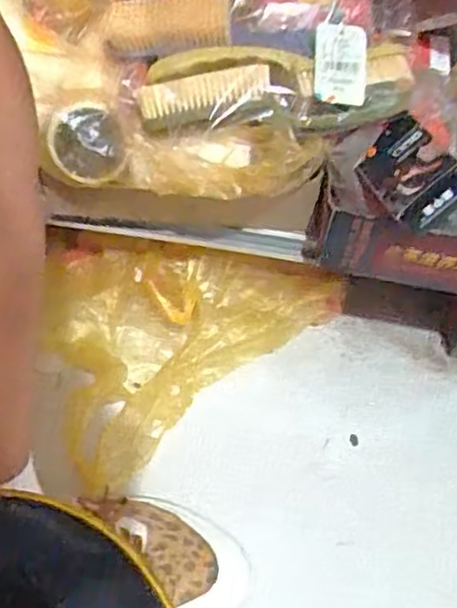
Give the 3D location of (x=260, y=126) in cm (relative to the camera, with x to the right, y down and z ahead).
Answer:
(2.5, -13.8, 52.0)

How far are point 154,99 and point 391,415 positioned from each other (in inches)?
16.13

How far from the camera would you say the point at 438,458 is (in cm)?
68.2

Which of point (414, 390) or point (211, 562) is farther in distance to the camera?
point (414, 390)

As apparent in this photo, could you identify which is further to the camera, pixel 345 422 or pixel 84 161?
pixel 345 422

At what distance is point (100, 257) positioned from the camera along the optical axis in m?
0.71

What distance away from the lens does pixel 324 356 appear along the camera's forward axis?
0.74m

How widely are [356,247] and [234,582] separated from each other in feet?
1.04

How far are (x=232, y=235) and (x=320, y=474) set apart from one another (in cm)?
25.6

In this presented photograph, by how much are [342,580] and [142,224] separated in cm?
38.2

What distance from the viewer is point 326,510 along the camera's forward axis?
650mm

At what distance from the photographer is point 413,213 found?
507 mm

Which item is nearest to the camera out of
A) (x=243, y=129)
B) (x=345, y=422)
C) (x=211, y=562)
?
(x=243, y=129)

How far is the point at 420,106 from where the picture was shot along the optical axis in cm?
57.0

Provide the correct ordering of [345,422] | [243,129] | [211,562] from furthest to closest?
1. [345,422]
2. [211,562]
3. [243,129]

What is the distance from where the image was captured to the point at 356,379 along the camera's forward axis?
727mm

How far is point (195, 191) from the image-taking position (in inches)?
20.78

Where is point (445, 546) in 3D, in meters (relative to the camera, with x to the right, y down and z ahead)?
(0.209, 0.234, 0.638)

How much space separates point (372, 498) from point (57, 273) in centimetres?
40.6

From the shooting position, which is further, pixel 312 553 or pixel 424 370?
pixel 424 370

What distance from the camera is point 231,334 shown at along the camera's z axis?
68.4cm

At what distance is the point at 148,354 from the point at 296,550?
252mm

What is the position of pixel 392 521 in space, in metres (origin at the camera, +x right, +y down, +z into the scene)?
(0.160, 0.212, 0.647)
